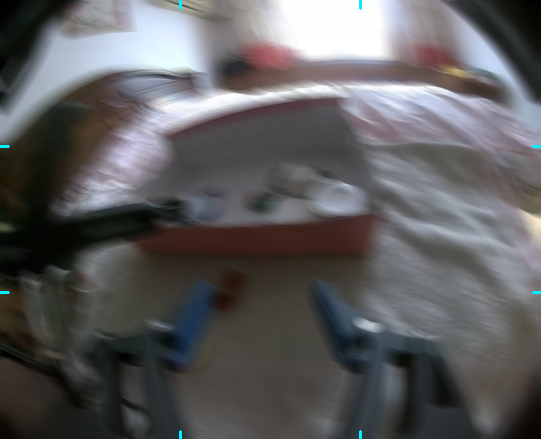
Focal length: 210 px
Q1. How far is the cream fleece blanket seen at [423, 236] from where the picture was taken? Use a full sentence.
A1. The photo places the cream fleece blanket seen at [423, 236] at a depth of 15.0 cm.

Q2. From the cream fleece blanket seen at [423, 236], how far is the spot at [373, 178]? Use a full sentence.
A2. The real-world distance between the cream fleece blanket seen at [423, 236] and the spot at [373, 178] is approximately 7.5 cm.

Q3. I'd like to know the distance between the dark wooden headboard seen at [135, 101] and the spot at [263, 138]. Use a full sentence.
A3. The dark wooden headboard seen at [135, 101] and the spot at [263, 138] are 133.8 cm apart.

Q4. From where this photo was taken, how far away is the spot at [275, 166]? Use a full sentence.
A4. The distance between the lens and the spot at [275, 166] is 27.8 cm.

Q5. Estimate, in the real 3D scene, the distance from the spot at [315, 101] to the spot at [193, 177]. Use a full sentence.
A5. The Euclidean distance from the spot at [315, 101] to the spot at [193, 177] measures 22.2 cm.

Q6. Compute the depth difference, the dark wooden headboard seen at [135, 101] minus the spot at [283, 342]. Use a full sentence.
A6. How much farther the dark wooden headboard seen at [135, 101] is than the spot at [283, 342] from the camera: 85.4 cm.

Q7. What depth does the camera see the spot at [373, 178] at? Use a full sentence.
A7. Along the camera's viewing axis, the spot at [373, 178] is 14.9 cm out.

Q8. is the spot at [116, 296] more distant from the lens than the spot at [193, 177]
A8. No.

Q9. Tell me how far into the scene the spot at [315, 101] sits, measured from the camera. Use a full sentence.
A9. Relative to the camera, the spot at [315, 101] sits at a depth of 20.5 cm.

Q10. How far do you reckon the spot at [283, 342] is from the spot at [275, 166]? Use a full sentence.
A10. A string stretched from the spot at [283, 342] to the spot at [275, 166] would measure 22.2 cm.

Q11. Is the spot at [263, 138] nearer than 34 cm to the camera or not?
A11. Yes.

